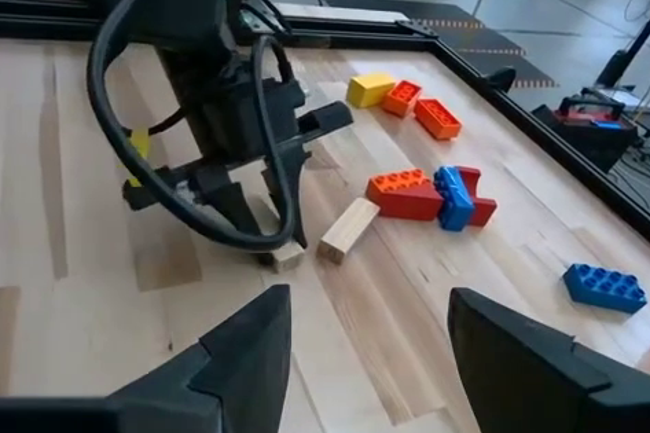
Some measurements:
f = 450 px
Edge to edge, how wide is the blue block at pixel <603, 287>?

36 mm

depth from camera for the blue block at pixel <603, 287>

Estimated at 405 mm.

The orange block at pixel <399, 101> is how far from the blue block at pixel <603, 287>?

They're about 325 mm apart.

